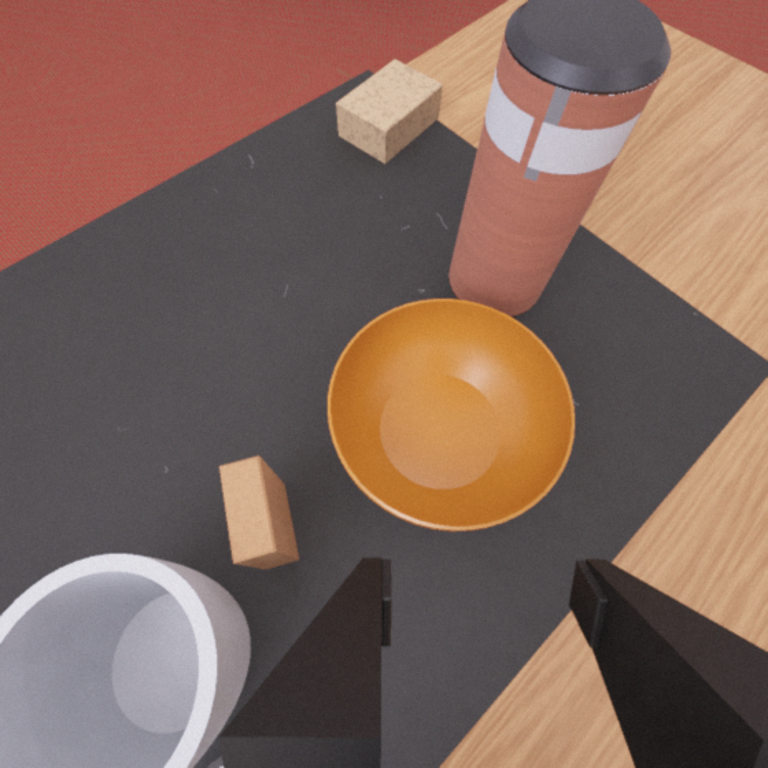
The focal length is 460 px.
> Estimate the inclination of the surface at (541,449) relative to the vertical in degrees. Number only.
32
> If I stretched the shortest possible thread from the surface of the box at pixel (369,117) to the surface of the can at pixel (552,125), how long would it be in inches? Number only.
3.4
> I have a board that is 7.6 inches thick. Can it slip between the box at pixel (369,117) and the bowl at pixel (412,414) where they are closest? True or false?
False.
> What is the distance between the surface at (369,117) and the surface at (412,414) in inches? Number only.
7.6
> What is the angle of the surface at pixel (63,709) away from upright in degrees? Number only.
6
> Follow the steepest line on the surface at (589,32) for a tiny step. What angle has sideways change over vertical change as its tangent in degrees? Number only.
90
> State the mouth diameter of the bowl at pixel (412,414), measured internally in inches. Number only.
4.0
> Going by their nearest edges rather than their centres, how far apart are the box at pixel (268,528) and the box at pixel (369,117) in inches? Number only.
8.6
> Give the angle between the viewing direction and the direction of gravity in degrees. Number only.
24
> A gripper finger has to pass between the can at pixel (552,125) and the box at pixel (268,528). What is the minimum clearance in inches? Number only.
5.3
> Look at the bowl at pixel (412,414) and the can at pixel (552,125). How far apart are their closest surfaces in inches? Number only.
0.7
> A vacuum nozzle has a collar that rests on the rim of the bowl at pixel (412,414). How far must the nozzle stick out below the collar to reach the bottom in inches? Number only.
1.4
